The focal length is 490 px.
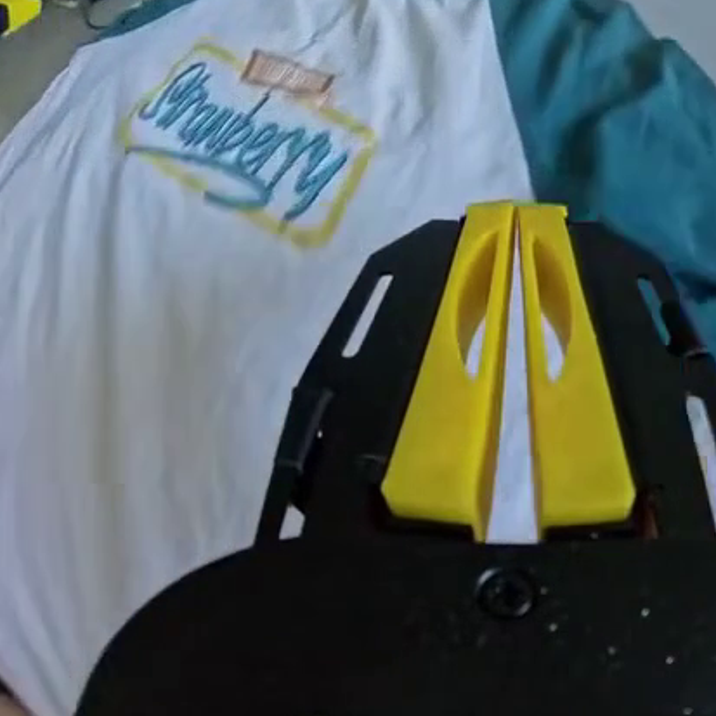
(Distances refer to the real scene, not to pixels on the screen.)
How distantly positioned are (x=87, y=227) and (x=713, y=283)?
430mm

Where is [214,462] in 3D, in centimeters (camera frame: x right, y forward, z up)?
(-8.1, 28.3, -5.9)

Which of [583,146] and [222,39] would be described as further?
[222,39]

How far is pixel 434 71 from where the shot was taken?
0.308 meters

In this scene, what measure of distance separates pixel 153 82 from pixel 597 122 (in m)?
0.380

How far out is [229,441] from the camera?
283 millimetres

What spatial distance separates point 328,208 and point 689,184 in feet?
0.718

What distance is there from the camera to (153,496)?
0.289 metres

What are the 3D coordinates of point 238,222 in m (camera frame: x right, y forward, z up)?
(-0.080, 0.317, 0.083)

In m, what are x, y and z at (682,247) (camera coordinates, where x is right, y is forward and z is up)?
(0.166, 0.212, 0.052)

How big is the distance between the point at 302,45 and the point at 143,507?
13.66 inches

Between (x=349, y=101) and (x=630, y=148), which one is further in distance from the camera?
(x=349, y=101)

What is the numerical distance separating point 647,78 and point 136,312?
377mm

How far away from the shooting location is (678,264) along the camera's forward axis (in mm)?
210

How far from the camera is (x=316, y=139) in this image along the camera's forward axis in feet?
1.042

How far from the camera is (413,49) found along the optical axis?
31.9 centimetres

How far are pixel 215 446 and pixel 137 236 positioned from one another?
161mm

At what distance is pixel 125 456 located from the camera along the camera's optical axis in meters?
0.301

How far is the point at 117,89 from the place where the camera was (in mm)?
409

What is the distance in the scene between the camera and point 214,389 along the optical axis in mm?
293

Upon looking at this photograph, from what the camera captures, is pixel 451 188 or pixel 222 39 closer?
pixel 451 188
